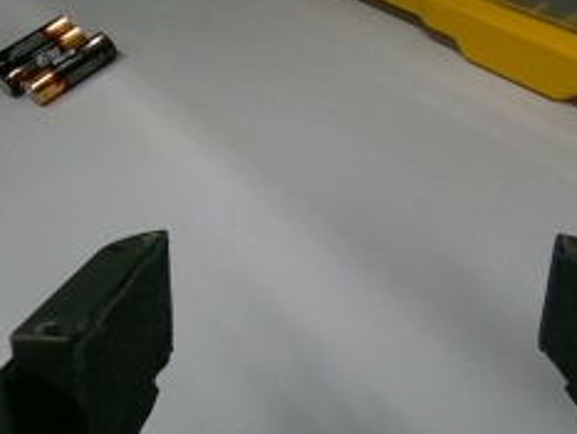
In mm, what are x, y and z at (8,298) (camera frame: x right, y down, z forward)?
(-99, 29, 194)

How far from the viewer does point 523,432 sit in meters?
0.142

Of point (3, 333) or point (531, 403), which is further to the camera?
point (3, 333)

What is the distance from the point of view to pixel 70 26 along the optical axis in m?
0.294

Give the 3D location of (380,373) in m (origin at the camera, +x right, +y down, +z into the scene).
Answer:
(0.027, 0.046, 0.158)

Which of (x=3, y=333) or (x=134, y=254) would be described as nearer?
(x=134, y=254)

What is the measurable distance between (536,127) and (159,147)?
0.523 ft

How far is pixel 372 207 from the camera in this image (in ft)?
0.660

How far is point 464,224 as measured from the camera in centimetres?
19.1

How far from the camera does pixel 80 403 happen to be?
0.064 metres

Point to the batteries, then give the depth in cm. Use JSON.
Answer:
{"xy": [50, 60], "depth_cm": 27.7}

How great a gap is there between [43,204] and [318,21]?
0.555 ft

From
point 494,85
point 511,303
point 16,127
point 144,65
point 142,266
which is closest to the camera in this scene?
point 142,266

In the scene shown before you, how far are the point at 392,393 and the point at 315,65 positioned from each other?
6.63 inches

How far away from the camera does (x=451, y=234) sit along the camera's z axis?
18.8 centimetres

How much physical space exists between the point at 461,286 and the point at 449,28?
0.137 meters

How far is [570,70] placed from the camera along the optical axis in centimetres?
21.5

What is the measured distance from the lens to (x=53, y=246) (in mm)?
208
